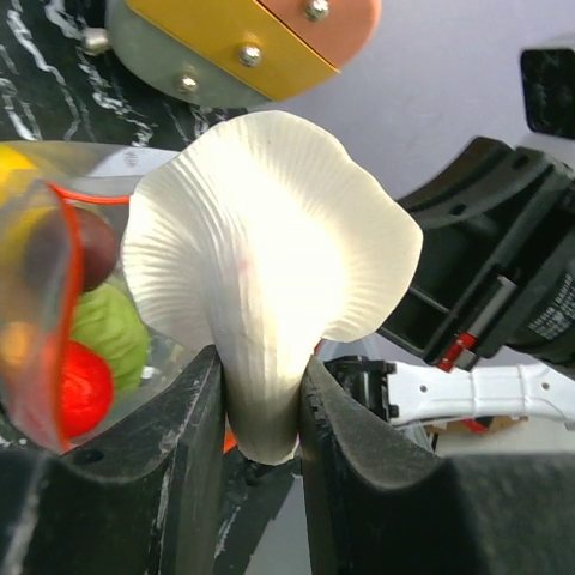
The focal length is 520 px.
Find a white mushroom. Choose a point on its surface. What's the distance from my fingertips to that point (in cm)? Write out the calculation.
Where the fingertips would meet: pixel (260, 358), depth ≈ 14.9 cm
White mushroom: pixel (271, 240), depth ≈ 12.9 cm
Forward = object depth - fingertip depth = 12.9 - 14.9 = -2.0 cm
Right of the fingertips ≈ 0.3 cm
Down from the fingertips ≈ -3.2 cm
Distance = sqrt(forward^2 + right^2 + down^2) = sqrt((-2.0)^2 + 0.3^2 + (-3.2)^2) = 3.8 cm
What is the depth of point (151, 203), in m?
0.136
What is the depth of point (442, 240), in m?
0.224
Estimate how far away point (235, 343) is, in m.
0.125
